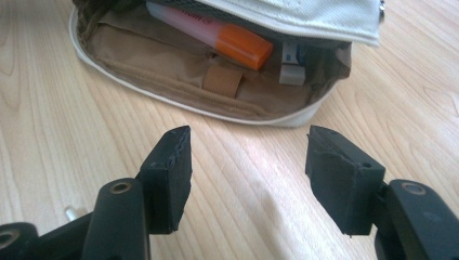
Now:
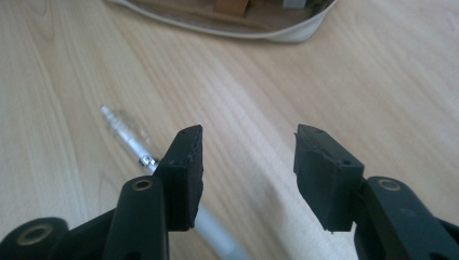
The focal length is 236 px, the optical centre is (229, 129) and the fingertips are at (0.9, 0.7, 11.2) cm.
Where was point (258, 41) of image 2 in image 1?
[250, 126]
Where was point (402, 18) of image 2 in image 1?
[404, 99]
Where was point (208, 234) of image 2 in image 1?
out of view
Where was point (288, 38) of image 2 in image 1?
[283, 124]
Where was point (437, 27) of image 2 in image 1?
[441, 112]
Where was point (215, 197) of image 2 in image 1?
out of view
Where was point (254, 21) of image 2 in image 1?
[248, 102]
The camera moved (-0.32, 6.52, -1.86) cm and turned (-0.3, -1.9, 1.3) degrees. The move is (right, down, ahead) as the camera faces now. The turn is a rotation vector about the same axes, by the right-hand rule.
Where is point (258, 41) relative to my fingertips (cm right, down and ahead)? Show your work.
Match in image 1: (250, 126)
Lens distortion: small
With the camera's turn undone = (250, 126) rotated by (0.3, 1.9, -1.3) degrees = (258, 124)
Parallax in y = 124 − 41 = 83 px
Pixels from centre = 124 − 129 = -5 px
Depth = (focal length × move down − pixels from centre × move ahead) ÷ parallax = (236 × 6.52 − (-5) × (-1.86)) ÷ 83 = (1538.72 − 9.3) ÷ 83 = 1529.42 ÷ 83 = 18.4 cm
Right of the camera = (x − centre x) × depth ÷ focal length = (258 − 229) × 18.4 ÷ 236 = 2.3 cm
Down from the camera = (y − centre y) × depth ÷ focal length = (41 − 129) × 18.4 ÷ 236 = -6.9 cm
From the fingertips = (right, down, depth) − fingertips = (2.3, -6.9, 18.4) − (0.9, 0.7, 11.2) = (1.4, -7.6, 7.2) cm
Between the fingers? no
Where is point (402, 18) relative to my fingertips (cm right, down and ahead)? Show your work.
Match in image 1: (404, 99)
Lens distortion: small
With the camera's turn undone = (404, 99) rotated by (0.3, 1.9, -1.3) degrees = (416, 93)
Parallax in y = 93 − 18 = 75 px
Pixels from centre = 93 − 129 = -36 px
Depth = (focal length × move down − pixels from centre × move ahead) ÷ parallax = (236 × 6.52 − (-36) × (-1.86)) ÷ 75 = (1538.72 − 66.96) ÷ 75 = 1471.76 ÷ 75 = 19.6 cm
Right of the camera ≈ 14.5 cm
Down from the camera ≈ -9.3 cm
From the fingertips = (right, down, depth) − fingertips = (14.5, -9.3, 19.6) − (0.9, 0.7, 11.2) = (13.6, -10.0, 8.4) cm
Between the fingers? no
